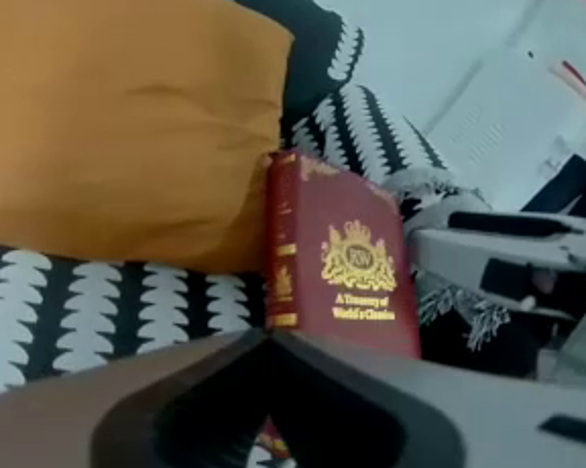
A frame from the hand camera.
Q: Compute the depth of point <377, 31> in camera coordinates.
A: 558 millimeters
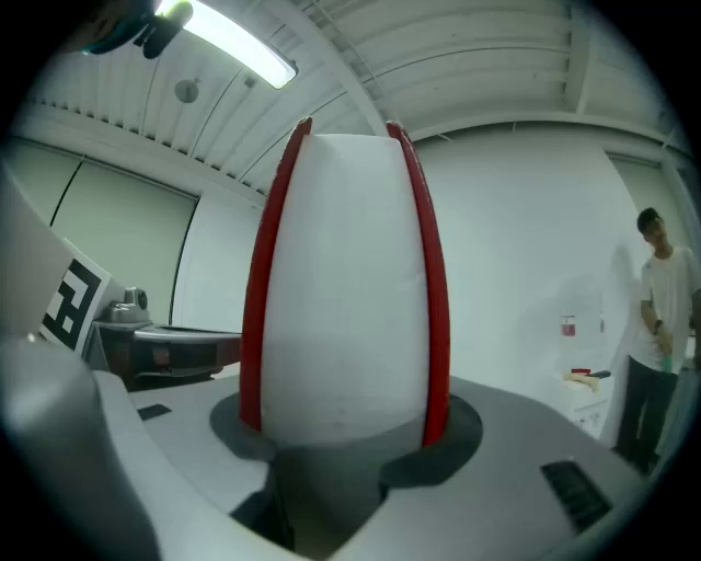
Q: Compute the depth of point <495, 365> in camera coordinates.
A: 720 millimeters
